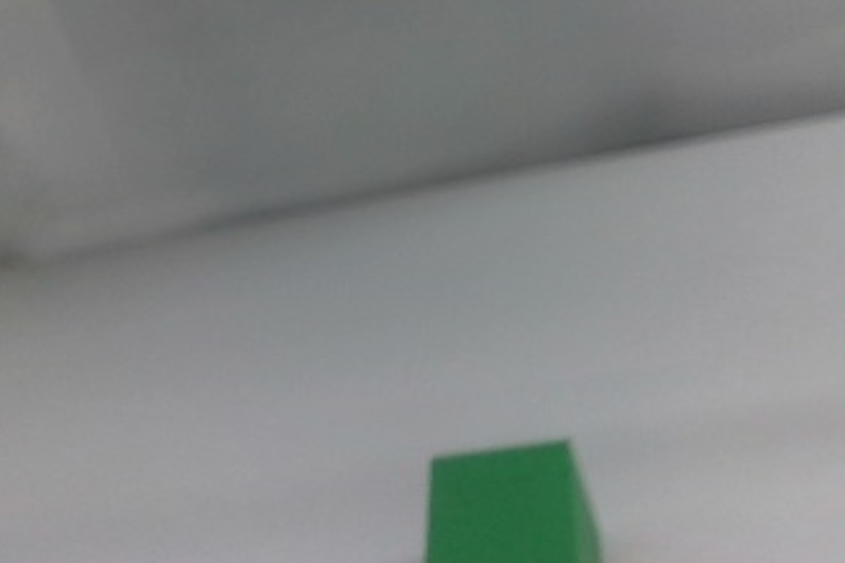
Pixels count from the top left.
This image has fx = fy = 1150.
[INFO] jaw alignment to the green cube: right 0.03 metres, down 0.17 metres
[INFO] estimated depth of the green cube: 0.36 metres
